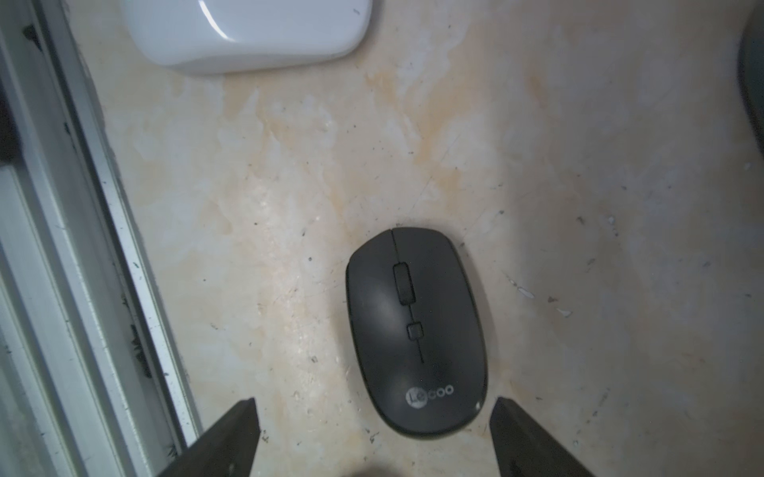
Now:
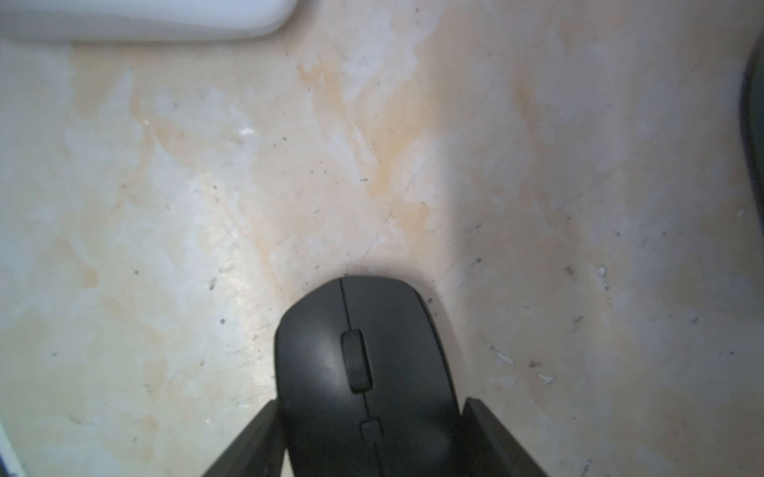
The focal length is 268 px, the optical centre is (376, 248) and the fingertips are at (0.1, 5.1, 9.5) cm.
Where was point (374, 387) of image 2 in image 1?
[417, 302]
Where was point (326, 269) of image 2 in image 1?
[383, 220]
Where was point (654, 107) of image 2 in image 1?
[652, 80]
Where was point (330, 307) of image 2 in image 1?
[384, 248]
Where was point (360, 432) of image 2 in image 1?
[407, 332]
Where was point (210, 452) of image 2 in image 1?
[299, 356]
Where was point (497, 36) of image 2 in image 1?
[512, 38]
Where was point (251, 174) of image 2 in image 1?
[331, 153]
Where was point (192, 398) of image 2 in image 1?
[288, 315]
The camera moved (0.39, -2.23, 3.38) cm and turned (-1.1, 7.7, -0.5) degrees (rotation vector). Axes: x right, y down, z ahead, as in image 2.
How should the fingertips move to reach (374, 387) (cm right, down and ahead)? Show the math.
In image 1: (417, 302)
Lens distortion: small
Without the rotation = (417, 302) rotated by (1.1, -7.7, 0.5) degrees = (380, 296)
Disparity in y = 296 - 387 = -91 px
Pixels from centre = 296 - 248 = 48 px
Depth = (focal length · move down - pixels from centre · move ahead) / disparity = (268 · (-2.23) - 48 · 3.38) / (-91) = (-597.64 - 162.24) / (-91) = -759.88 / (-91) = 8.4 cm
Right of the camera ≈ -0.1 cm
Down from the camera ≈ 4.0 cm
Offset = (right, down, depth) - fingertips = (-0.1, 4.0, 8.4) - (0.1, 5.1, 9.5) = (-0.2, -1.1, -1.1) cm
Between the fingers? maybe
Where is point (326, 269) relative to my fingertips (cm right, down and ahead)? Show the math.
In image 1: (383, 220)
Lens distortion: small
Without the rotation = (383, 220) rotated by (1.1, -7.7, 0.5) degrees = (347, 215)
Disparity in y = 215 - 269 = -54 px
Pixels from centre = 215 - 248 = -33 px
Depth = (focal length · move down - pixels from centre · move ahead) / disparity = (268 · (-2.23) - (-33) · 3.38) / (-54) = (-597.64 - (-111.54)) / (-54) = -486.1 / (-54) = 9.0 cm
Right of the camera = (x - centre x) · depth / focal length = (326 - 376) · 9.0 / 268 = -1.7 cm
Down from the camera = (y - centre y) · depth / focal length = (269 - 248) · 9.0 / 268 = 0.7 cm
Offset = (right, down, depth) - fingertips = (-1.7, 0.7, 9.0) - (0.1, 5.1, 9.5) = (-1.8, -4.4, -0.5) cm
Between the fingers? no
